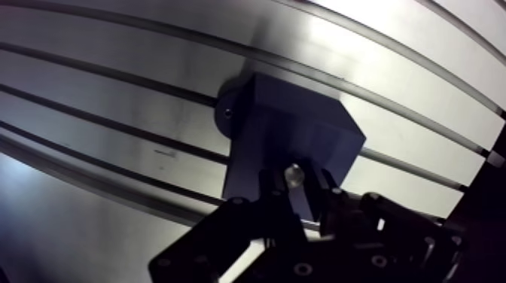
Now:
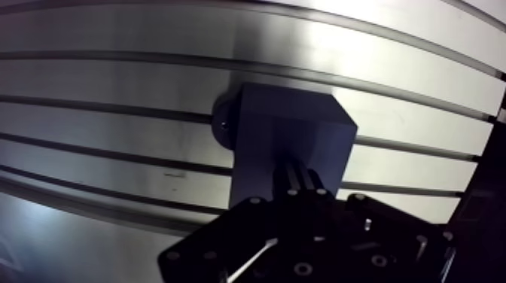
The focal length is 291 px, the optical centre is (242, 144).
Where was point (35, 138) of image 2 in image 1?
[28, 92]
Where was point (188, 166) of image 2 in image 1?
[182, 147]
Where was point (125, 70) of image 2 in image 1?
[136, 37]
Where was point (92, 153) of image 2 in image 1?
[84, 117]
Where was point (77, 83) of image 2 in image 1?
[83, 43]
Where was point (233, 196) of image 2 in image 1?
[228, 187]
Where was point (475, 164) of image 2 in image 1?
[461, 194]
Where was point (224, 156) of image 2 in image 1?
[220, 143]
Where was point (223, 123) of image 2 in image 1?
[227, 109]
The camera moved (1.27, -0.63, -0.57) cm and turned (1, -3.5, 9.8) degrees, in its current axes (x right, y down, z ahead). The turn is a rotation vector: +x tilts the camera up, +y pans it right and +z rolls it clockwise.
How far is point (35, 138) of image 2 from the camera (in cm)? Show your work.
Same point in image 1: (28, 92)
Lens distortion: too large to triangulate
Depth by eye ≈ 26.3 cm
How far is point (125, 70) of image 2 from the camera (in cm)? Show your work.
Same point in image 1: (136, 37)
Lens distortion: too large to triangulate
Depth by eye ≈ 22.9 cm
